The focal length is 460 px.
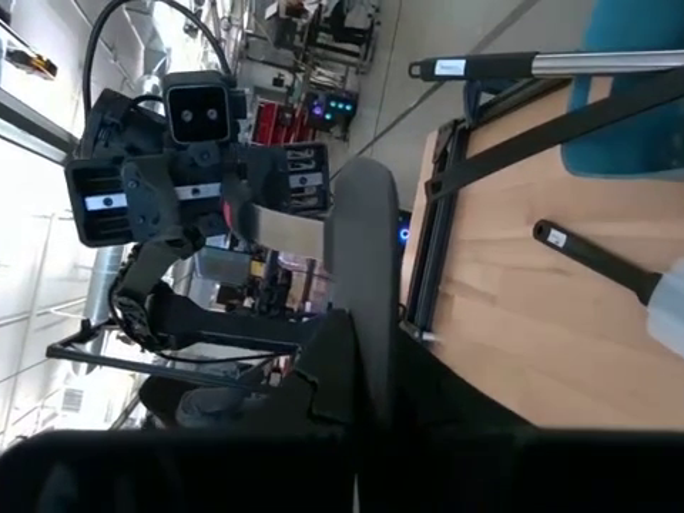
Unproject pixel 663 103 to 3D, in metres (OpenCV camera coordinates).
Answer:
(0.197, -0.094, 0.294)

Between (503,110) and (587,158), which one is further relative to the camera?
(503,110)

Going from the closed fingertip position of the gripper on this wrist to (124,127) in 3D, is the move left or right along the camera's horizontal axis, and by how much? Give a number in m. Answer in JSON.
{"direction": "left", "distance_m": 0.164}

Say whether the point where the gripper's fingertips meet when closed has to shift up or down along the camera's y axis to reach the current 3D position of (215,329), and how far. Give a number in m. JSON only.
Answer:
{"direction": "down", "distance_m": 0.087}

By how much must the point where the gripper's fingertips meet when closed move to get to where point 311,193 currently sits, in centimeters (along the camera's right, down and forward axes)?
(-2.9, -6.7, 24.9)

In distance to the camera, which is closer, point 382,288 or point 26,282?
point 382,288

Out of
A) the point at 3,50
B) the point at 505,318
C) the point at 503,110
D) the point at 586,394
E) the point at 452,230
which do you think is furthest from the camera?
the point at 3,50

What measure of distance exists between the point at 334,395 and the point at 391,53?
214.26 inches

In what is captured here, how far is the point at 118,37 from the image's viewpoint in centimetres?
438.3

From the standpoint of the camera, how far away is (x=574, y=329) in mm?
401

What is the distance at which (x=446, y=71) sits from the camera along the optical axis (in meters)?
0.397

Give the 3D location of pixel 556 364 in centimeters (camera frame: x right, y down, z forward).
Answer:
(18.7, 9.4, 41.6)

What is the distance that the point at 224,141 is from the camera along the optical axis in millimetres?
347

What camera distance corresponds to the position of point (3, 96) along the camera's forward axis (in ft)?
6.700

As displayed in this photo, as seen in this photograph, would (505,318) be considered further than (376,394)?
Yes

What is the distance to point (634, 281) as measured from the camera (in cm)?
34.4

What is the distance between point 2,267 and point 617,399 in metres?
4.038

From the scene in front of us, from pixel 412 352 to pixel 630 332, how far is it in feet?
1.082

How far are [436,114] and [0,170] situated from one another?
307.1 centimetres

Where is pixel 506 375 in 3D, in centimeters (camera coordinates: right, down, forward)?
(16.8, 12.2, 48.4)

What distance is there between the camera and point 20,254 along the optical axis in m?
3.487

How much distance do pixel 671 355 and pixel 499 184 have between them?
31.2 cm

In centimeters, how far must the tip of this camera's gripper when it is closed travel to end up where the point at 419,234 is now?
71.0

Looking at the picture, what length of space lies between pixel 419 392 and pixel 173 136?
1.061 ft

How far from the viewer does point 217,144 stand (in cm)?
34.5

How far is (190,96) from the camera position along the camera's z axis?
0.337 metres

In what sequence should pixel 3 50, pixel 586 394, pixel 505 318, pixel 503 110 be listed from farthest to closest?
1. pixel 3 50
2. pixel 503 110
3. pixel 505 318
4. pixel 586 394
